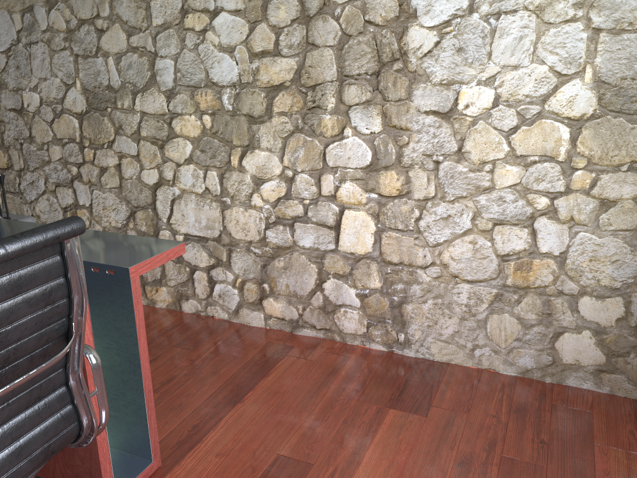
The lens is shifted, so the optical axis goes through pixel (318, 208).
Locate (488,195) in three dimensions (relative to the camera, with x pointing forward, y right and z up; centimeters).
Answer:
(222, 69, 5)

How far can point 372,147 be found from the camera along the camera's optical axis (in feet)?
7.83

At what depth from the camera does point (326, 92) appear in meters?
2.41

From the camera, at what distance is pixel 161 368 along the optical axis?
250 centimetres

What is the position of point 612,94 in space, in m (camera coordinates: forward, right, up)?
(1.96, 1.05, 0.41)

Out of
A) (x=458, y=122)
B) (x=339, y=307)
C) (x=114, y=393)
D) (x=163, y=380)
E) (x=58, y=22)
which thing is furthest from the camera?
(x=58, y=22)

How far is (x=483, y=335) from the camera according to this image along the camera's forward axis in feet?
7.80

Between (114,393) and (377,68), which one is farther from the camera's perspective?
(377,68)

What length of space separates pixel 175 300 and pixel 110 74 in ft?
4.17

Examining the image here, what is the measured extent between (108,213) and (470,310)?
2.05 meters

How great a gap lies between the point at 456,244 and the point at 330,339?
82cm

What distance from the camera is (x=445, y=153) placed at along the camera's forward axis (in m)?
2.26

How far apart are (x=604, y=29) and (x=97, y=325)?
1.99 m

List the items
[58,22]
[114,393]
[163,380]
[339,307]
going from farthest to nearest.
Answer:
[58,22] → [339,307] → [163,380] → [114,393]

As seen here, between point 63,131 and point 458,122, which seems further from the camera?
point 63,131

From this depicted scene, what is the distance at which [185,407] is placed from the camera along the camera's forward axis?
220 cm

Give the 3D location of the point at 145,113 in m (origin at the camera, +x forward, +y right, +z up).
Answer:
(2.86, -0.90, 0.49)

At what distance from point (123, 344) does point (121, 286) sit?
202 mm

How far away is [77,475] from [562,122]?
6.67 feet

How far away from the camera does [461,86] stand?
7.09 feet

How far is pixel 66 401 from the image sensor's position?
4.23 ft

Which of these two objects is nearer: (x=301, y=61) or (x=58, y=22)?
(x=301, y=61)

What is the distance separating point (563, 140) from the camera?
2.06 m
